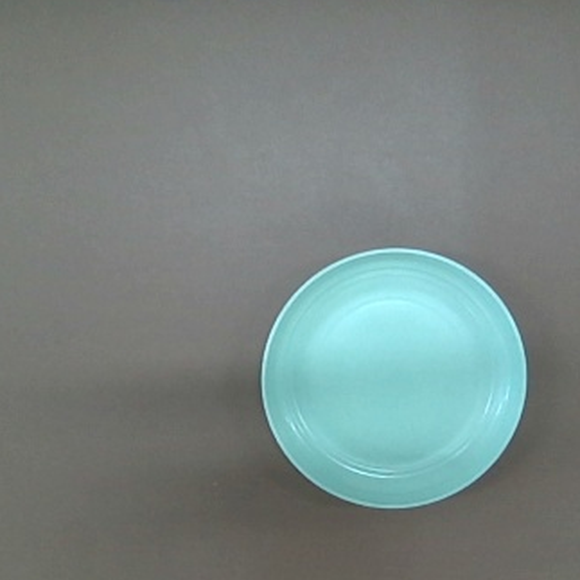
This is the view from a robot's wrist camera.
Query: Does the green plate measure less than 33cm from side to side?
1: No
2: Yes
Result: 2
